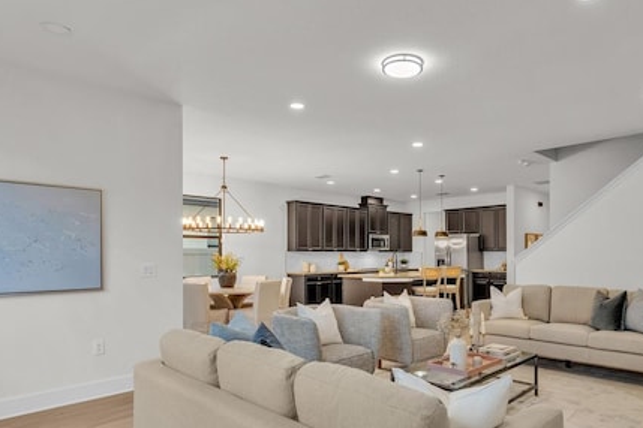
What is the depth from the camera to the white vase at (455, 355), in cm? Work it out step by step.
Edge pixels: (458, 337), (458, 368)
True size parallel to the image plane: about 22.1 cm
Size in the image = 368 - 337 = 31 px
Focal length: about 450 px
Distance from the camera = focal length * true size / size in the image = 450 * 22.1 / 31 = 320.8 cm
